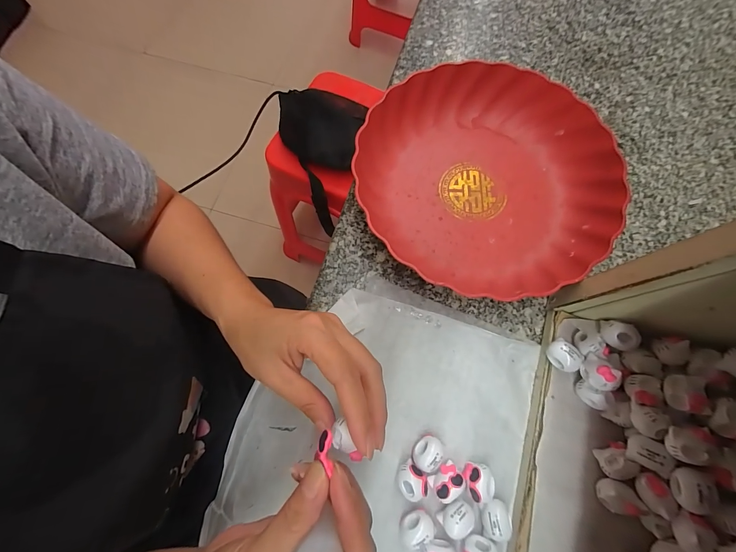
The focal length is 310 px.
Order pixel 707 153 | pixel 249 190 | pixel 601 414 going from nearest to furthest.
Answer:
pixel 601 414
pixel 707 153
pixel 249 190

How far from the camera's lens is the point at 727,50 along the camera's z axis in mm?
392

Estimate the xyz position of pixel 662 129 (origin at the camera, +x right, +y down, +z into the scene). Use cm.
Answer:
(33.7, -16.8, 35.4)

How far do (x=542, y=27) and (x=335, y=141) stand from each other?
35.1cm

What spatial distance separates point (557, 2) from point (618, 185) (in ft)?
1.033

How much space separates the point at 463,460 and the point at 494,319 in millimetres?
123

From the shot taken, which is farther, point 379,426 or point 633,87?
point 633,87

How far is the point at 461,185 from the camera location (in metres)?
0.327

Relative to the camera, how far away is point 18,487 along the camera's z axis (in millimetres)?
156

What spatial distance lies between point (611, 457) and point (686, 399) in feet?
0.216

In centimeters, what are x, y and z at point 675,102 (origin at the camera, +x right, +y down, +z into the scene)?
(36.4, -20.6, 36.6)

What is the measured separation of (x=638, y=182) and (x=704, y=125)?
0.398 ft

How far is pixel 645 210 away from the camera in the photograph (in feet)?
1.063

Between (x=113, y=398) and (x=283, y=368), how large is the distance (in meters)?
0.109

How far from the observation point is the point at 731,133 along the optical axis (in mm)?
353

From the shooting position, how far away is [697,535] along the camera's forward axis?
0.631 feet

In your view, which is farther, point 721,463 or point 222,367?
point 222,367

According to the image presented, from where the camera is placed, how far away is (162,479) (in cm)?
22.0

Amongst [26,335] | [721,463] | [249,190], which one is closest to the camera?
[26,335]

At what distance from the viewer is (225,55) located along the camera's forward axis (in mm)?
1938

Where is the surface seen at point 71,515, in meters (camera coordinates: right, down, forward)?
(-0.161, 0.130, 0.168)

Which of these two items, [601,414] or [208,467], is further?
[208,467]

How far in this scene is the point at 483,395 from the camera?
10.48 inches
